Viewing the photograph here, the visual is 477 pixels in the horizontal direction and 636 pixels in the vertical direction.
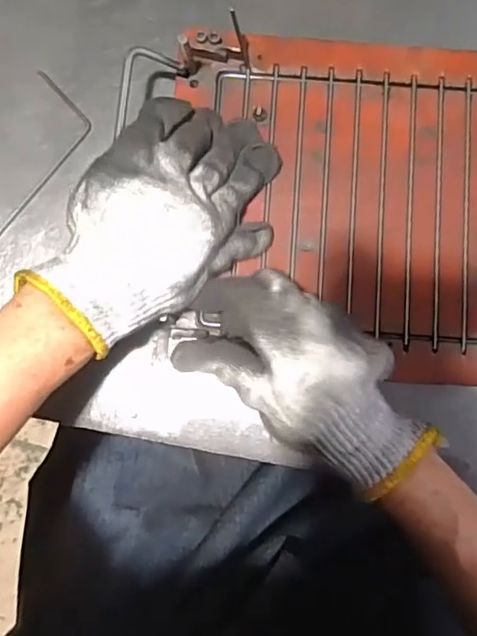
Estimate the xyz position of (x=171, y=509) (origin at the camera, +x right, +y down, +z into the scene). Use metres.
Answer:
(-0.057, 0.168, 0.516)

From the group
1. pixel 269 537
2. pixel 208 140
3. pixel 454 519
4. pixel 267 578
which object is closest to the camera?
pixel 454 519

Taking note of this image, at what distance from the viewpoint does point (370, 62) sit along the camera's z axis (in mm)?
411

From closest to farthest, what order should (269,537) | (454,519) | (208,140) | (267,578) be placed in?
(454,519) → (208,140) → (267,578) → (269,537)

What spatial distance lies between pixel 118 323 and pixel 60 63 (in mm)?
227

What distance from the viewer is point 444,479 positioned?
0.320 m

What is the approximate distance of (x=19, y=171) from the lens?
422 millimetres

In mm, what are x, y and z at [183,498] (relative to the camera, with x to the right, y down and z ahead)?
(-48, 163, 531)

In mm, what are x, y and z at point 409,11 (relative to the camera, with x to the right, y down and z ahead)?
(129, -230, 420)

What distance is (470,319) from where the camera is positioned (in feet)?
1.276

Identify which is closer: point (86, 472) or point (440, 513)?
point (440, 513)

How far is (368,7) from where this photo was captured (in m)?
0.422

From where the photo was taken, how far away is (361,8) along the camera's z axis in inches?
16.62

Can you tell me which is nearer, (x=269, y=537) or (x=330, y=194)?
(x=330, y=194)

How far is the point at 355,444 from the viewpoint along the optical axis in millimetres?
310

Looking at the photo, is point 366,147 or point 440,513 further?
point 366,147

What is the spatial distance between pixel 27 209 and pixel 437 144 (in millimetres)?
297

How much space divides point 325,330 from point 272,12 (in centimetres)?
25.8

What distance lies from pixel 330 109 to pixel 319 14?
3.04 inches

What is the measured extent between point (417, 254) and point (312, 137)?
112 mm

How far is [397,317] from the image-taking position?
0.391 m

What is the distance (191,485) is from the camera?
54.4cm

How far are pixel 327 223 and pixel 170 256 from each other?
0.412 ft
